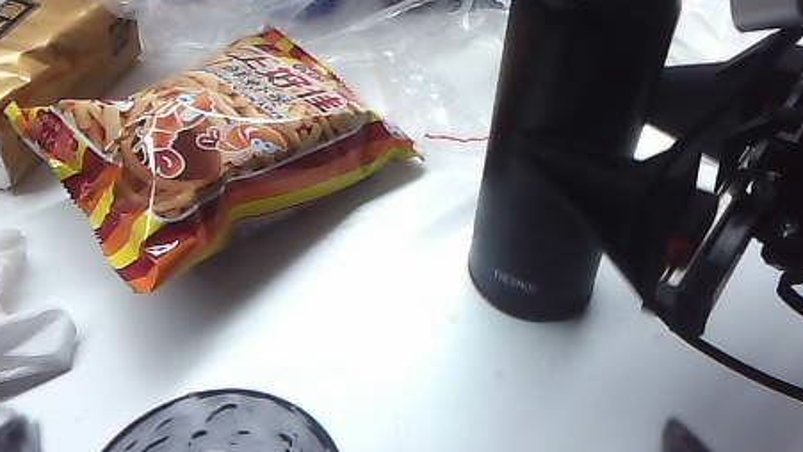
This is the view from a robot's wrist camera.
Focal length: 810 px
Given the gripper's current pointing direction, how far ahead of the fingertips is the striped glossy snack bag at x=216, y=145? approx. 26.1 cm
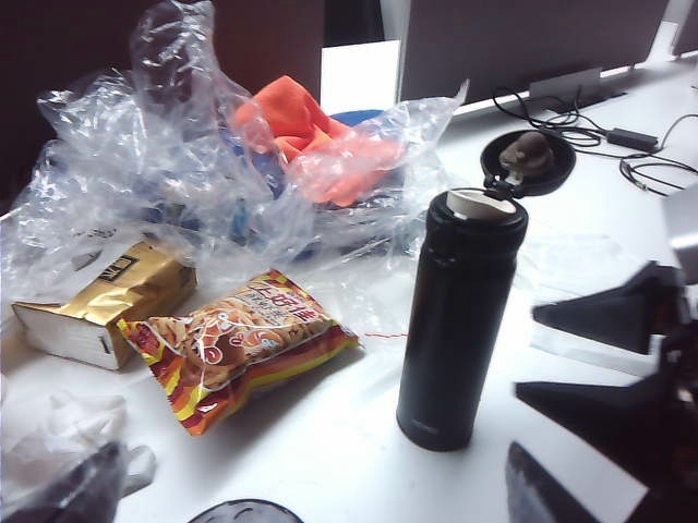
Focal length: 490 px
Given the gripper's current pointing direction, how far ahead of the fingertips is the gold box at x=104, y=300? approx. 30.0 cm
